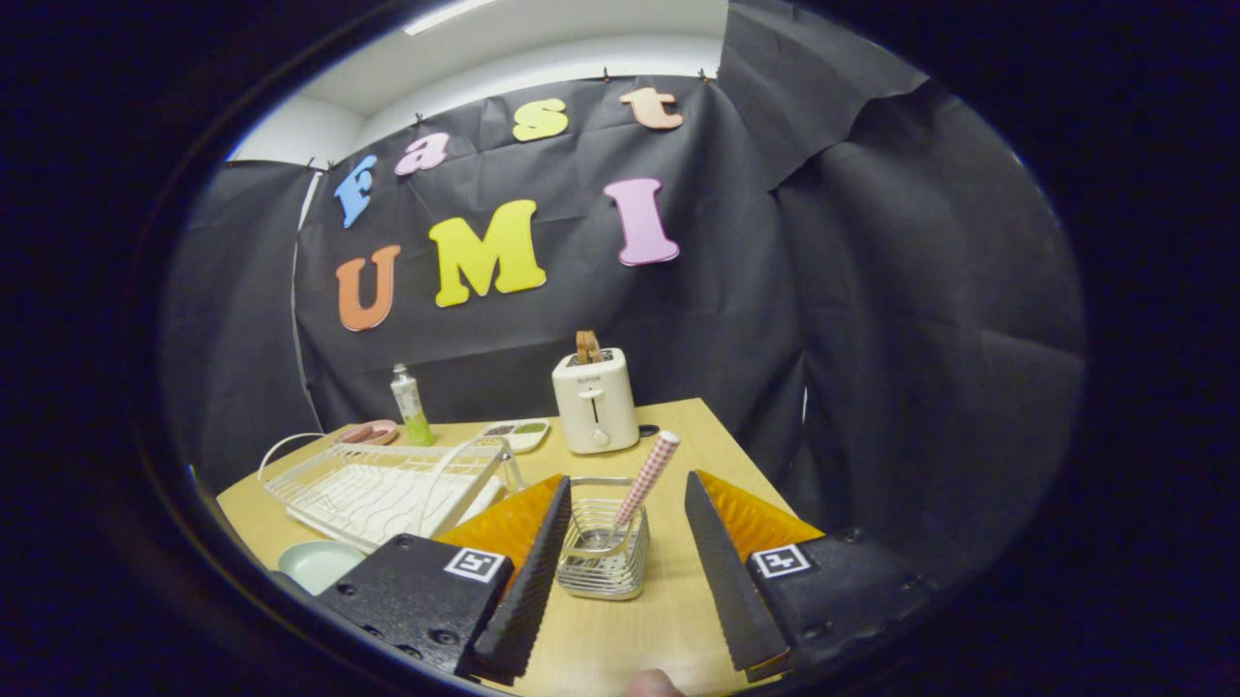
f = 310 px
Query: width of the cream toaster near (592, 383)? [cm] Leave out the unit.
Result: 12.0
Query: Between the pink checked handle near (665, 446) and the cream toaster near (592, 383), which is further from where the shot was taken?
Result: cream toaster
